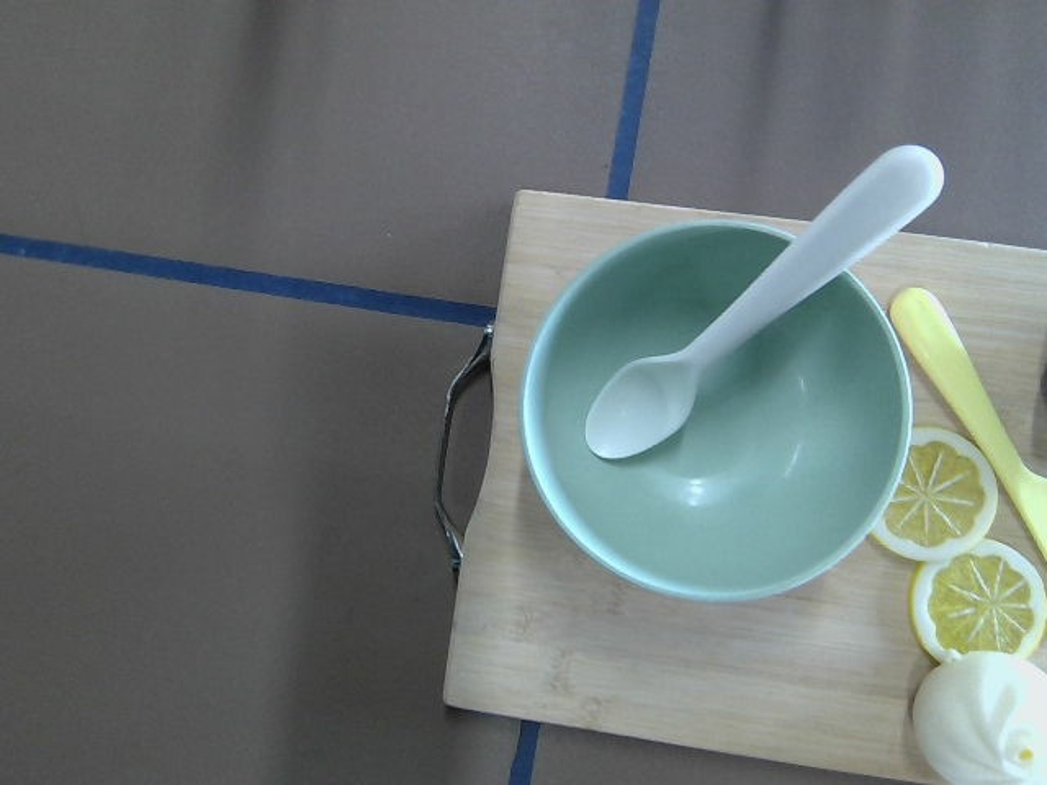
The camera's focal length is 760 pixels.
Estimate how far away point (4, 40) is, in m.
0.383
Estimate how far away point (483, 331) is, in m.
0.361
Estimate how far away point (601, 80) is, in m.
0.362
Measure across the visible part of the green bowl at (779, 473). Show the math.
True size ≈ 13.4 cm
Opposite edges: (553, 309), (877, 516)
Apparent size = √((877 − 553)² + (516 − 309)²) = 384 px
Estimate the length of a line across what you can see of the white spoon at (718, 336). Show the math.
True size ≈ 16.0 cm
Opposite edges: (592, 450), (927, 150)
Apparent size = √((927 − 592)² + (450 − 150)²) = 450 px
